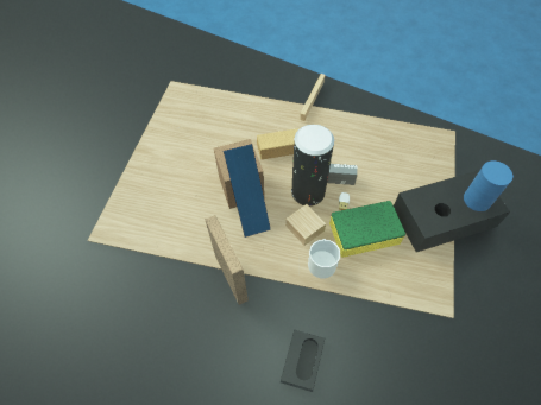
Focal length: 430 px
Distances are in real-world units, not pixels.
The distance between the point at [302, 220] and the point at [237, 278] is 15.9 centimetres.
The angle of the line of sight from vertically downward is 32 degrees.
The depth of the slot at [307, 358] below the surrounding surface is 1.0 centimetres.
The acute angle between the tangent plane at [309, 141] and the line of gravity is 89 degrees.
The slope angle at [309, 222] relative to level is 0 degrees.
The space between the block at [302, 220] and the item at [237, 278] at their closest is 9.9 centimetres.
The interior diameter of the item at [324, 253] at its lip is 3.9 centimetres.
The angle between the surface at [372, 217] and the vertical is 90 degrees.
